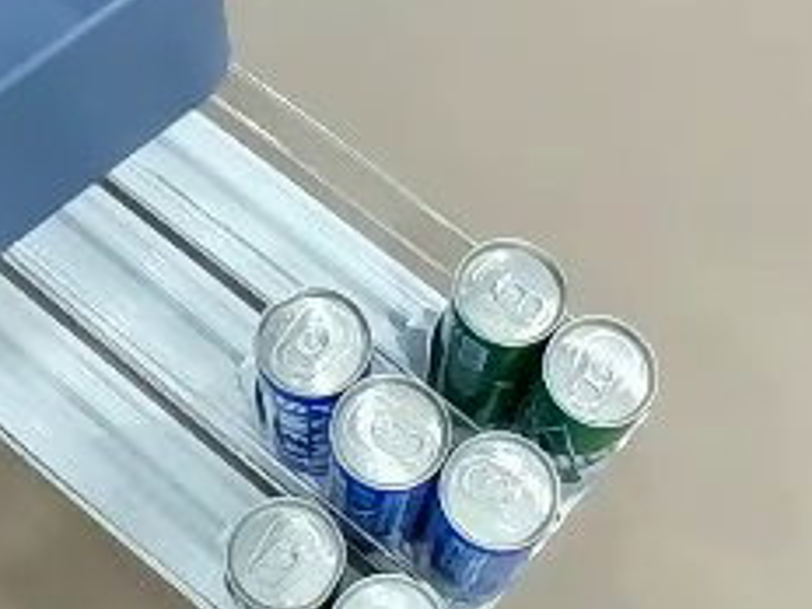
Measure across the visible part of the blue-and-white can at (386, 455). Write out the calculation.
Physical size ≈ 4.6 cm
Endpoints: (333, 435), (434, 474)
Size in pixels = sqrt((434 - 333)^2 + (474 - 435)^2) = 108 px
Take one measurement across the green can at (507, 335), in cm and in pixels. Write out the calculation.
Physical size ≈ 4.5 cm
Endpoints: (447, 309), (540, 350)
Size in pixels = sqrt((540 - 447)^2 + (350 - 309)^2) = 102 px
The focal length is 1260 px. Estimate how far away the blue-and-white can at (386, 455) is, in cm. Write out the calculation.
Distance = focal length * physical size / size in pixels = 1260 * 4.6 / 108 = 53.7 cm
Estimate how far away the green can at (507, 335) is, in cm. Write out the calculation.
Distance = focal length * physical size / size in pixels = 1260 * 4.5 / 102 = 55.6 cm
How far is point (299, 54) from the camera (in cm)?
73.7
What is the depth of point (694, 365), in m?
0.690
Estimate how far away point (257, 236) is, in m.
0.701
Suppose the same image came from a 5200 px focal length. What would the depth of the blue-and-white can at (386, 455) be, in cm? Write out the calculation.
Distance = focal length * physical size / size in pixels = 5200 * 4.6 / 108 = 221.5 cm
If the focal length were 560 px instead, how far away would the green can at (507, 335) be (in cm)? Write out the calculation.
Distance = focal length * physical size / size in pixels = 560 * 4.5 / 102 = 24.7 cm
